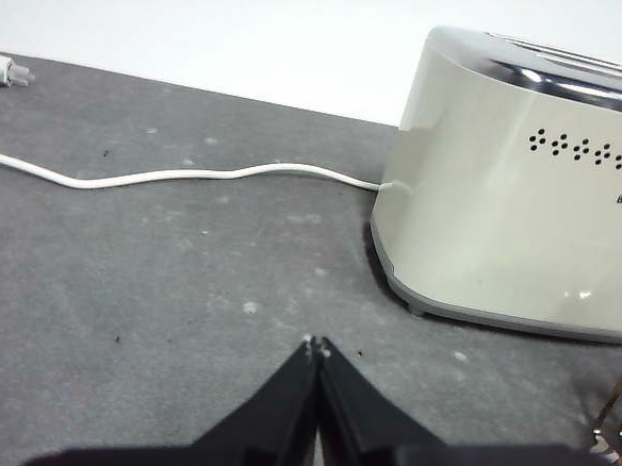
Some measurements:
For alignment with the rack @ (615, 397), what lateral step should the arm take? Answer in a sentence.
It comes to 18.9 centimeters to the right.

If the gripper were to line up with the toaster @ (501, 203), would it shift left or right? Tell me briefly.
right

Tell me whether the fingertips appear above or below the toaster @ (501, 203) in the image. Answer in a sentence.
In the image, the fingertips are below the toaster @ (501, 203).

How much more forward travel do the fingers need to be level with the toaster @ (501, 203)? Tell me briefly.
17.5 centimeters along the approach axis.

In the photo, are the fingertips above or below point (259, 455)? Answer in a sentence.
The fingertips appear above point (259, 455) in the photo.

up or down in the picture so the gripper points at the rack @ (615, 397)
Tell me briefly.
Looks like down.

